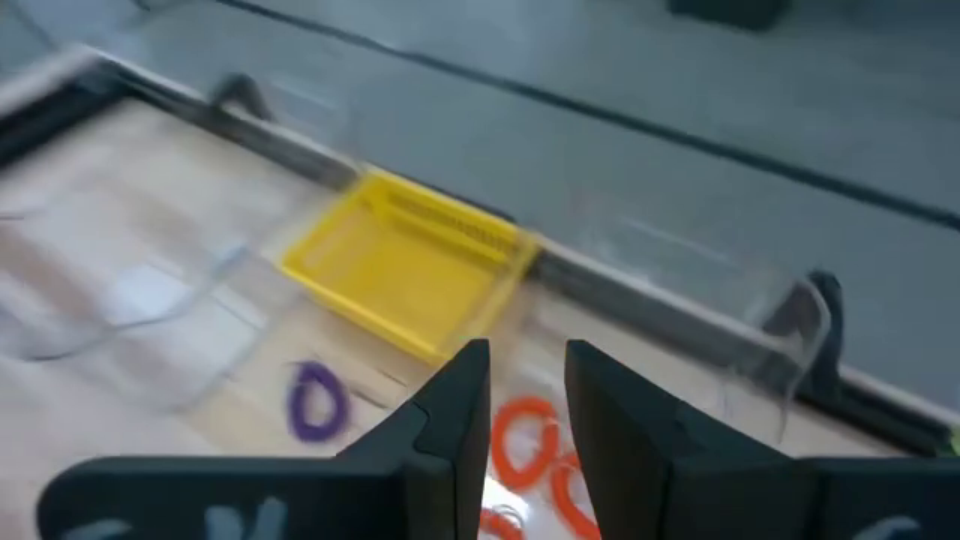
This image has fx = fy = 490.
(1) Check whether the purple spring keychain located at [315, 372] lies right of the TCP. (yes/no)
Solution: No.
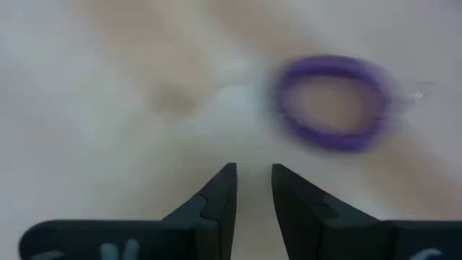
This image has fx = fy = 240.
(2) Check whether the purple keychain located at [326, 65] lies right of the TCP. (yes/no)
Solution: Yes.
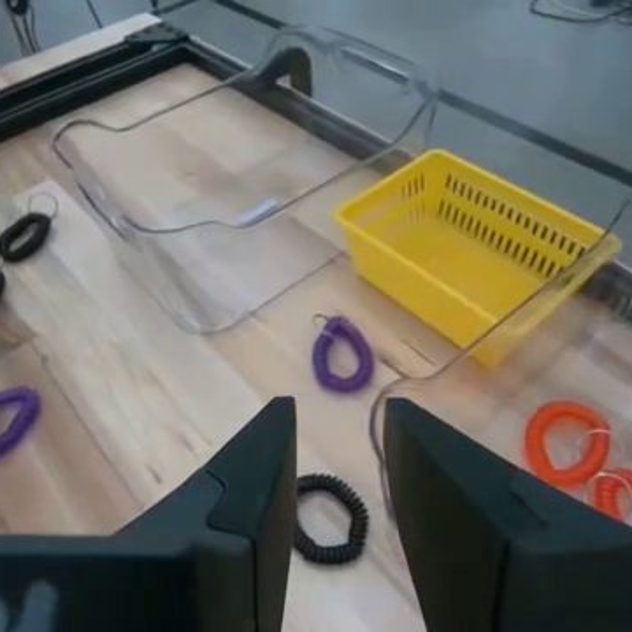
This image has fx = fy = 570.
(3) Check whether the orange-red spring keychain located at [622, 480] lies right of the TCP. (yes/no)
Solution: Yes.
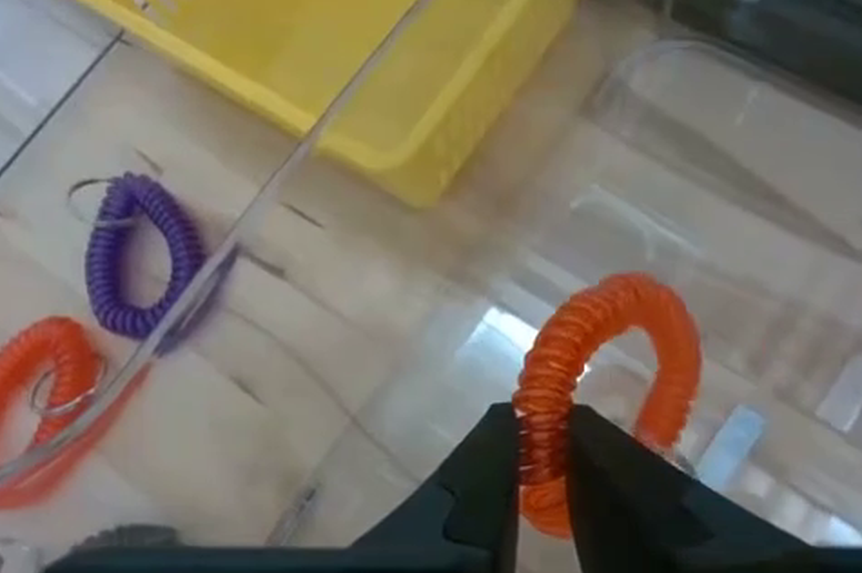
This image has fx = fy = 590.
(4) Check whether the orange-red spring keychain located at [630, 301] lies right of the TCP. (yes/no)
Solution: Yes.
